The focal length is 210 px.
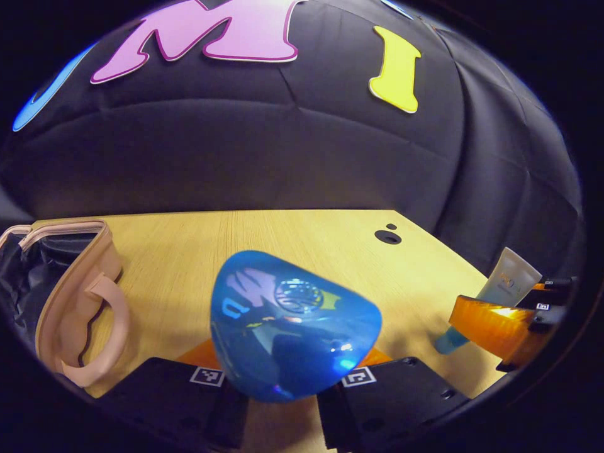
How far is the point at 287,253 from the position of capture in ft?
0.97

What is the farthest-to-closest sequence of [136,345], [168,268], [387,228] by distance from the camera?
1. [387,228]
2. [168,268]
3. [136,345]

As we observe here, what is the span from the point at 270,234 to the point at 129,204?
0.31 m

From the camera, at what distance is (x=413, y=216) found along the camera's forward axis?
523mm

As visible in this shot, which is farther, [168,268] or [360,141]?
[360,141]

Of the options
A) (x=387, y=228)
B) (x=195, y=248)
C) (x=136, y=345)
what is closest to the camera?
(x=136, y=345)

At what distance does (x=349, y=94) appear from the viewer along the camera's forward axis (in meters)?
0.28

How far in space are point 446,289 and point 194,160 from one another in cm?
48.0

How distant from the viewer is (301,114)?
11.50 inches

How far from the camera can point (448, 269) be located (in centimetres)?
29.1

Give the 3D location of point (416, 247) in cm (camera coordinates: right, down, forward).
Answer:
(22.8, 4.6, 35.3)

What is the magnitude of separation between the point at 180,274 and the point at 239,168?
0.23 metres

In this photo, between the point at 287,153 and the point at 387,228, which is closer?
the point at 287,153

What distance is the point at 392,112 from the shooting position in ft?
1.07

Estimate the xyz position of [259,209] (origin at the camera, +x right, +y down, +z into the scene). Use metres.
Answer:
(-0.088, -0.040, 0.410)

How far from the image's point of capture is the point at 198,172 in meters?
0.31

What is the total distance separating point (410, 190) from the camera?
1.527 feet

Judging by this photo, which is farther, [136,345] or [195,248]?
[195,248]

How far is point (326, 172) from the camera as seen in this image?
385 mm

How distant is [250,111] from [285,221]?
0.769 ft

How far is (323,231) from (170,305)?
279 millimetres

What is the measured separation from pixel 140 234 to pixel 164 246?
0.07 metres

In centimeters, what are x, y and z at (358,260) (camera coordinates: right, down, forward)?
(8.9, 5.9, 29.9)
